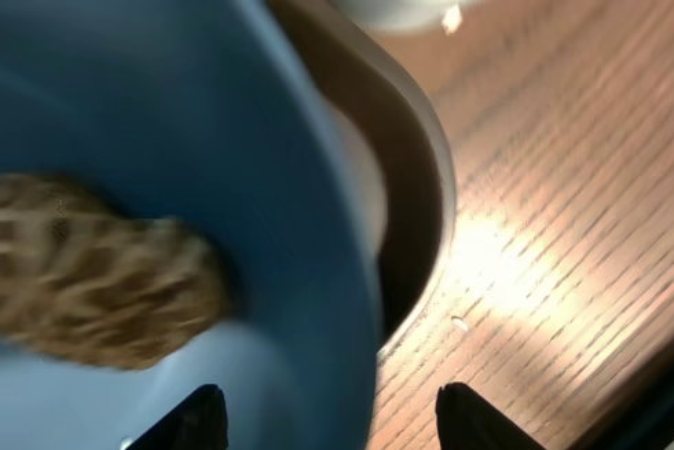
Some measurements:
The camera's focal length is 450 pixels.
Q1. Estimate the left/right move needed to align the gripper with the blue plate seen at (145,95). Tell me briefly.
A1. About 3.9 cm left, I think.

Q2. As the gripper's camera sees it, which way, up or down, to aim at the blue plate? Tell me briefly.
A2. Up, in its own frame.

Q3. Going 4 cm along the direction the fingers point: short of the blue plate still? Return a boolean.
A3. False

